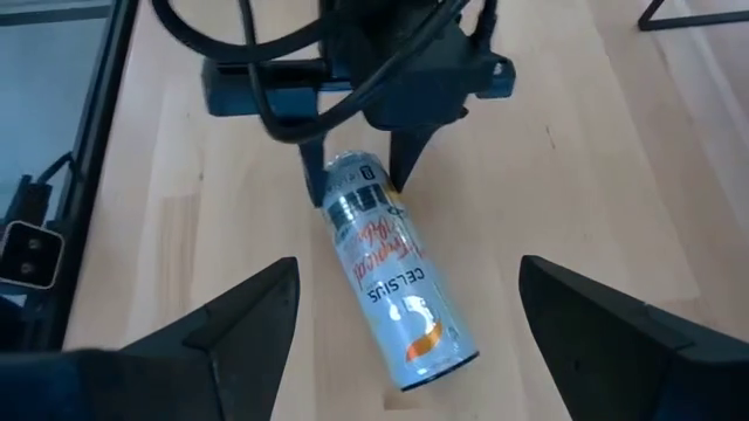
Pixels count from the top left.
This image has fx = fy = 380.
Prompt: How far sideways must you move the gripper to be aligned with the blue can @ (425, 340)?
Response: The side-to-side move that centers the gripper on the blue can is 0.016 meters to the right.

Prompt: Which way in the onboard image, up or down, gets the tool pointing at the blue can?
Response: Seen from the hand camera, aiming at the blue can calls for a shift down.

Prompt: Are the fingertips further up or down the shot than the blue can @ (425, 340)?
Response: In the shot, the fingertips appear further up.

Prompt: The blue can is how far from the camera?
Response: The picture puts the blue can at a depth of 0.201 meters.

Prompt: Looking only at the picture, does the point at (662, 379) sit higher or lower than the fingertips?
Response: The point at (662, 379) is lower in the picture.

